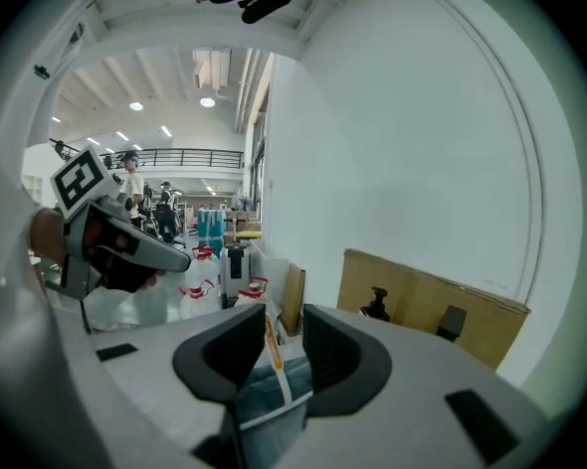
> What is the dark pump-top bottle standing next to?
The dark pump-top bottle is next to a piece of brown cardboard.
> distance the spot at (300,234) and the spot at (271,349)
805 millimetres.
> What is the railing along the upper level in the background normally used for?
A railing is normally used to keep people from falling off the edge.
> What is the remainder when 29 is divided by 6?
The remainder is 5.
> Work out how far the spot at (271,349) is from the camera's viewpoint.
287 millimetres.
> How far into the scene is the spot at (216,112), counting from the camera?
4259 millimetres.
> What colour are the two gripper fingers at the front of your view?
The two gripper fingers are black.
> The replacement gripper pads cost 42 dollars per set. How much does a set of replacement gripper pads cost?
42 dollars
